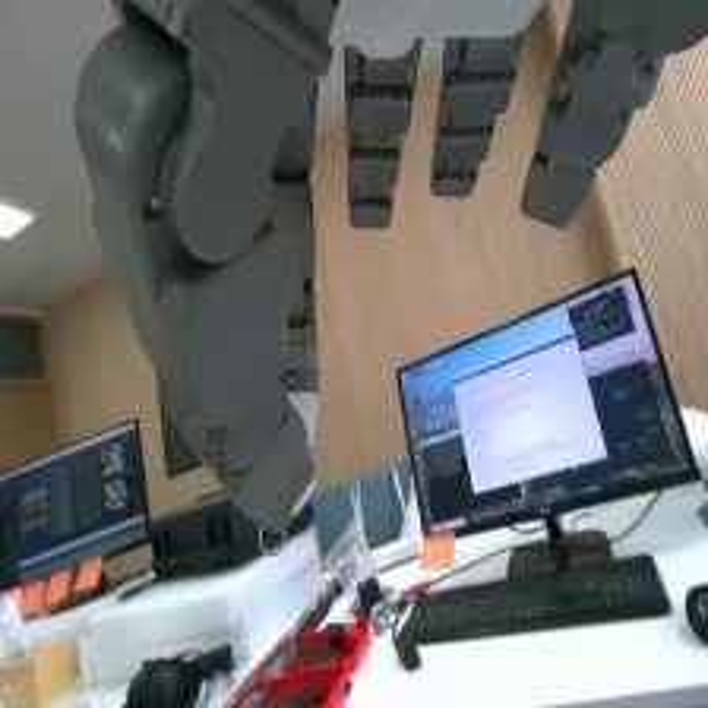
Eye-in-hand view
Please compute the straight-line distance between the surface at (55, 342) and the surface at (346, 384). 10.2 feet
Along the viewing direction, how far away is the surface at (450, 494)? 3.2 feet
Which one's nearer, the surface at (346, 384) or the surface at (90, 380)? The surface at (346, 384)
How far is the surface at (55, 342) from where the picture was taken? 13.6 feet
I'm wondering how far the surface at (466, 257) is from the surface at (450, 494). 6.1 feet
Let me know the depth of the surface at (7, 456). 12.3 feet
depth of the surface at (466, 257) 8.7 feet
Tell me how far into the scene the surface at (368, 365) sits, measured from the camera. 9.3 feet
